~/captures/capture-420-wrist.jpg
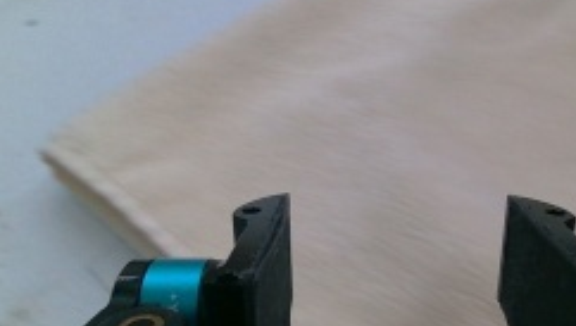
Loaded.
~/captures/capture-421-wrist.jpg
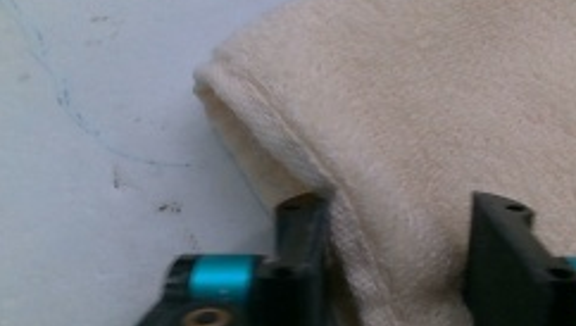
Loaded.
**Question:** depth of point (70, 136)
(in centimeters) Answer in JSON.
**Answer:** {"estimate_cm": 13.3}

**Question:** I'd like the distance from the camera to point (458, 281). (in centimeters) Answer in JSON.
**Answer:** {"estimate_cm": 9.0}

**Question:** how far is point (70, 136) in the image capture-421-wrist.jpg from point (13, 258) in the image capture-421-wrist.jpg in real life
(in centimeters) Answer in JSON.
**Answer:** {"estimate_cm": 3.2}

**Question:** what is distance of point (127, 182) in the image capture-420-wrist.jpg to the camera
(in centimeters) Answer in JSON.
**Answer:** {"estimate_cm": 22.0}

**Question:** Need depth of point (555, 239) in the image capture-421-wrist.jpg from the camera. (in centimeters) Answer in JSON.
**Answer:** {"estimate_cm": 9.5}

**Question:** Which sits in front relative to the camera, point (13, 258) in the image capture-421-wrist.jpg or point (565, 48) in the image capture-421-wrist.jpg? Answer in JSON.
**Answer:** {"estimate": "point (13, 258) in the image capture-421-wrist.jpg"}

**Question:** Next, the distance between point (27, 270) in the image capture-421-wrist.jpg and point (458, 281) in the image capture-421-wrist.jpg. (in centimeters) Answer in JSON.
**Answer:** {"estimate_cm": 8.9}

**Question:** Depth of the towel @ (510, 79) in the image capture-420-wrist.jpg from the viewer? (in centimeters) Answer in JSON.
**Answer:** {"estimate_cm": 25.2}

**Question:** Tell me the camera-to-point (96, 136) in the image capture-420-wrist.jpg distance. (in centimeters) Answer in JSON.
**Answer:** {"estimate_cm": 23.9}

